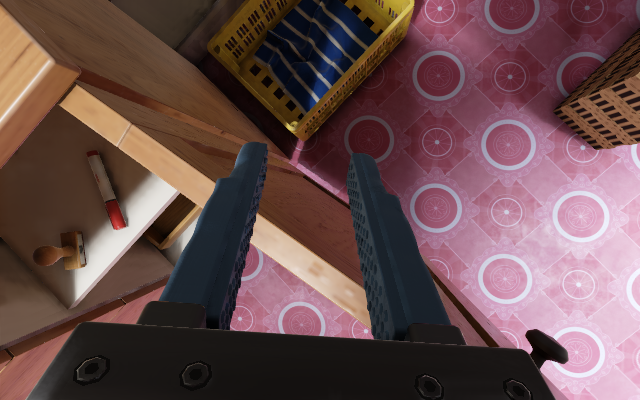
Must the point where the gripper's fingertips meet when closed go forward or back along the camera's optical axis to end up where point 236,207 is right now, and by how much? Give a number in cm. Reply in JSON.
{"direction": "back", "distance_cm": 5.6}

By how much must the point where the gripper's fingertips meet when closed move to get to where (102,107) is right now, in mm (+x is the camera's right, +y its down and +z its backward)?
(-127, -39, -48)

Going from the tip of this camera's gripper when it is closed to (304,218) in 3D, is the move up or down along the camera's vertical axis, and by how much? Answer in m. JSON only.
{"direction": "down", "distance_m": 0.035}

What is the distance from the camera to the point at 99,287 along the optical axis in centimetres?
69.2

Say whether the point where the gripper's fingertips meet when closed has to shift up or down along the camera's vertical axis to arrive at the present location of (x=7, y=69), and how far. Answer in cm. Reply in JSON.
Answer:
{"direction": "up", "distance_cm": 5.5}

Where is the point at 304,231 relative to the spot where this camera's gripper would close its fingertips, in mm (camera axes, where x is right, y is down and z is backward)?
(-5, 38, -71)

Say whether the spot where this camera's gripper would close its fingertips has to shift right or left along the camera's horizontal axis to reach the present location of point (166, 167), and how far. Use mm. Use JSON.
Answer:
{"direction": "left", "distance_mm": 86}

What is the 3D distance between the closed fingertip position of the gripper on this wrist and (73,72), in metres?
0.156

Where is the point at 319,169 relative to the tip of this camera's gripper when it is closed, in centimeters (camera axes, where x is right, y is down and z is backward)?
(0.4, -6.8, -81.3)

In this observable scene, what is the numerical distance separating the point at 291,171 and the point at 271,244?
505 mm

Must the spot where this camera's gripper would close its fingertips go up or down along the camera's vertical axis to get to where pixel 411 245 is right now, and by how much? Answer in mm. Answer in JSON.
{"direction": "down", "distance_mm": 31}

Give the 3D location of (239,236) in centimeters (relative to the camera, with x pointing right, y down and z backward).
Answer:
(-2.3, 1.0, -10.1)

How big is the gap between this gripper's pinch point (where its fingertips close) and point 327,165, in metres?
0.814

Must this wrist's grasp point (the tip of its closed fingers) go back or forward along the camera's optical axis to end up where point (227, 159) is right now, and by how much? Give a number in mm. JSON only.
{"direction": "forward", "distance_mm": 205}

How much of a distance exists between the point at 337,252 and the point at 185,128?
0.629ft

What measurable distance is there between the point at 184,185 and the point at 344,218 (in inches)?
15.26

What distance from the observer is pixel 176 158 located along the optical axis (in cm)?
21.0

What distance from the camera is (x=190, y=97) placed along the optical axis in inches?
20.03

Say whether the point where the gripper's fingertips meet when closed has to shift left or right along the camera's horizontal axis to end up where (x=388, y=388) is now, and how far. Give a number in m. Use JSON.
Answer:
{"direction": "right", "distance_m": 0.017}

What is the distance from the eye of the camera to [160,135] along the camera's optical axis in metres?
0.231
